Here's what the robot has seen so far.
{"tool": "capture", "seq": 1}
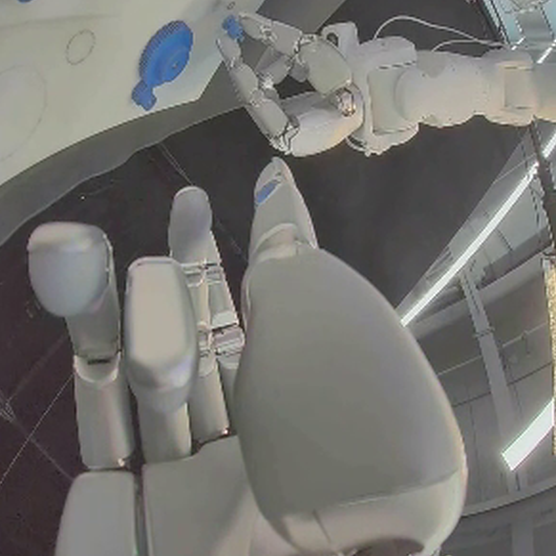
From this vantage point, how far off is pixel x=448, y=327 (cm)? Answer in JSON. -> {"value_cm": 255}
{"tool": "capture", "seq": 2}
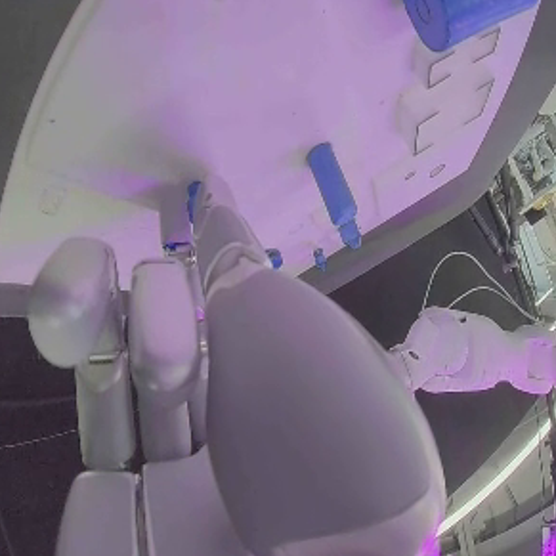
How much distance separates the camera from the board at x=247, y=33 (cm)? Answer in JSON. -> {"value_cm": 8}
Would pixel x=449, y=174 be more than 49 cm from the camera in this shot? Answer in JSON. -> {"value": false}
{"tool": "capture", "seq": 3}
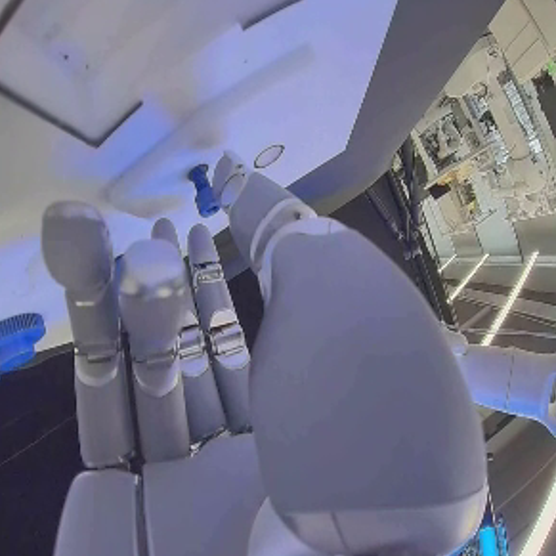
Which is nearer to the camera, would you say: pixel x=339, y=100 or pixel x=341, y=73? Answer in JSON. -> {"value": "pixel x=341, y=73"}
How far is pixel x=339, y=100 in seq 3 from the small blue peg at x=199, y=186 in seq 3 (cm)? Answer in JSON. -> {"value_cm": 10}
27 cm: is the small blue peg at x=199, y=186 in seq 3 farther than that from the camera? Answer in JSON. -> {"value": false}
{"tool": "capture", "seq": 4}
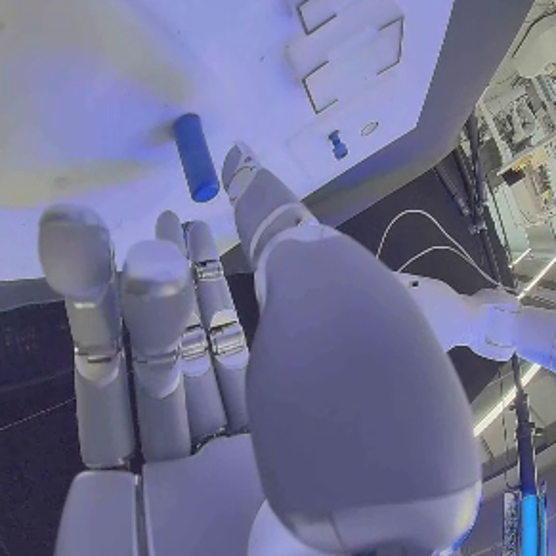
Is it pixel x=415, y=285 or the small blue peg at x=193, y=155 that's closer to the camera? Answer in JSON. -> {"value": "small blue peg at x=193, y=155"}
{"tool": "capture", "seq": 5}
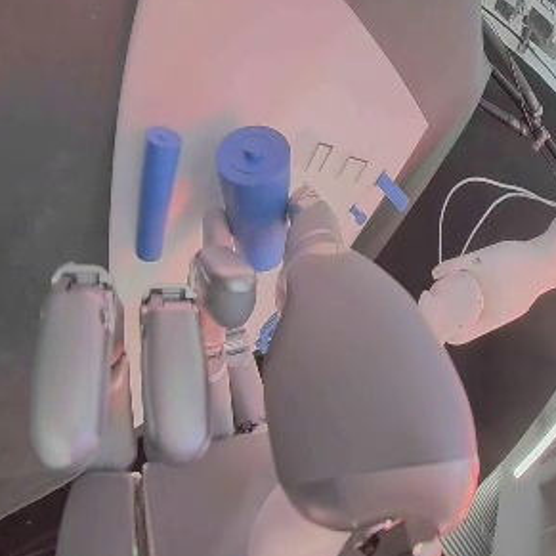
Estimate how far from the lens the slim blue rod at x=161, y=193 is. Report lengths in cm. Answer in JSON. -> {"value_cm": 9}
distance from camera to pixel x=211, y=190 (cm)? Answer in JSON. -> {"value_cm": 13}
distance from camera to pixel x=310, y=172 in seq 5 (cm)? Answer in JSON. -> {"value_cm": 17}
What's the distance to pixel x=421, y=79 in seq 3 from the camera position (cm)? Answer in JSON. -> {"value_cm": 19}
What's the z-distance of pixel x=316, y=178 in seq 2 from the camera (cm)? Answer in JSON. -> {"value_cm": 15}
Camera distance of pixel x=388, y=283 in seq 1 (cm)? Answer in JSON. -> {"value_cm": 121}
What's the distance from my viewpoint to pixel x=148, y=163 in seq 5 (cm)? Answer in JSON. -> {"value_cm": 9}
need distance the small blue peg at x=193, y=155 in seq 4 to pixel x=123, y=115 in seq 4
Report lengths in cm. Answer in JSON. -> {"value_cm": 4}
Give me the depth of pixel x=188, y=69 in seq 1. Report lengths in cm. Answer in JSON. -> {"value_cm": 28}
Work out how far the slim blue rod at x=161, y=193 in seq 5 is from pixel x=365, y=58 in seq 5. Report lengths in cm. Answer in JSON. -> {"value_cm": 15}
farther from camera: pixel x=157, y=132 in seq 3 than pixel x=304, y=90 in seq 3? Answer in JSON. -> {"value": false}
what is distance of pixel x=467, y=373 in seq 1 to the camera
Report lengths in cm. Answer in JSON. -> {"value_cm": 211}
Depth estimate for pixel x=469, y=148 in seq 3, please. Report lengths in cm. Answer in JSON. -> {"value_cm": 253}
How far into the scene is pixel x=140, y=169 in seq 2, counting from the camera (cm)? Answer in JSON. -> {"value_cm": 12}
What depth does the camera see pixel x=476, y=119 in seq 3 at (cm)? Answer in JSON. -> {"value_cm": 234}
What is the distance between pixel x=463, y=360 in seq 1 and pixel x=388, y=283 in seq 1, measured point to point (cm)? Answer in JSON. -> {"value_cm": 179}
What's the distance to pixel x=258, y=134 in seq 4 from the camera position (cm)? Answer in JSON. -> {"value_cm": 19}
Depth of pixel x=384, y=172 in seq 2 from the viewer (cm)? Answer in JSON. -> {"value_cm": 22}
